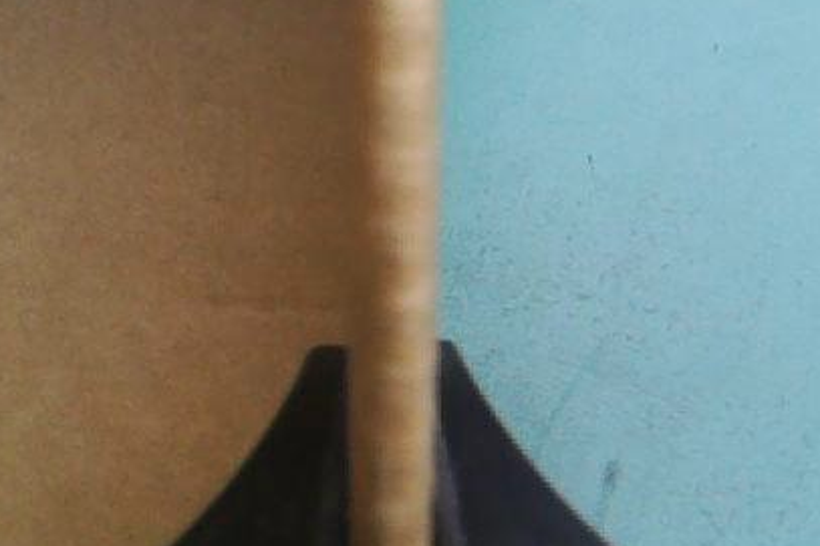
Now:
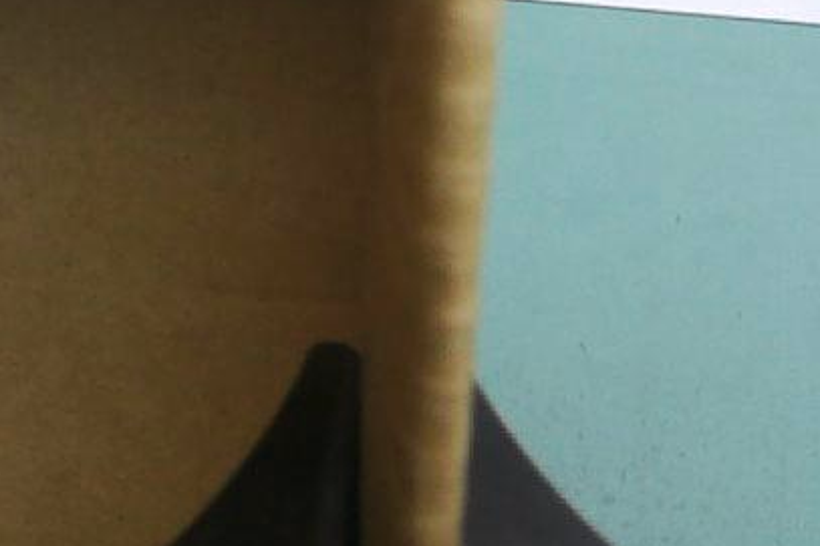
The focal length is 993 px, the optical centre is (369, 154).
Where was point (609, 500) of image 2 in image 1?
[583, 292]
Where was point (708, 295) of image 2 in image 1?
[724, 119]
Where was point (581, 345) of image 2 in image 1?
[586, 154]
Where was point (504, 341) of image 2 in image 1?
[513, 143]
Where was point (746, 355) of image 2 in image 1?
[750, 178]
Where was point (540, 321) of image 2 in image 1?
[551, 128]
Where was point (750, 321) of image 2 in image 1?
[762, 147]
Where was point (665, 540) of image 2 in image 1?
[629, 332]
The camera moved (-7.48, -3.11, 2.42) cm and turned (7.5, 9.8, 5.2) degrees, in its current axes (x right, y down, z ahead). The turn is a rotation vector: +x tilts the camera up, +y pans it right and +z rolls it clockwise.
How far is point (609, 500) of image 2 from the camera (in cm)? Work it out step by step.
Match in image 1: (583, 292)
Lens distortion: small
With the camera's turn undone = (583, 292) rotated by (-7.5, -9.8, -5.2) degrees = (431, 410)
Shift in x = 431 - 609 = -178 px
Pixels from centre = 431 - 369 = 62 px
Depth = (focal length · move right - pixels from centre · move ahead) / shift = (993 · (-7.48) - 62 · 2.42) / (-178) = (-7427.64 - 150.04) / (-178) = -7577.68 / (-178) = 42.6 cm
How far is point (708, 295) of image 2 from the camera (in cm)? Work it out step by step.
Match in image 1: (724, 119)
Lens distortion: small
With the camera's turn undone = (724, 119) rotated by (-7.5, -9.8, -5.2) degrees = (544, 225)
Shift in x = 544 - 708 = -164 px
Pixels from centre = 544 - 369 = 175 px
Depth = (focal length · move right - pixels from centre · move ahead) / shift = (993 · (-7.48) - 175 · 2.42) / (-164) = (-7427.64 - 423.5) / (-164) = -7851.14 / (-164) = 47.9 cm
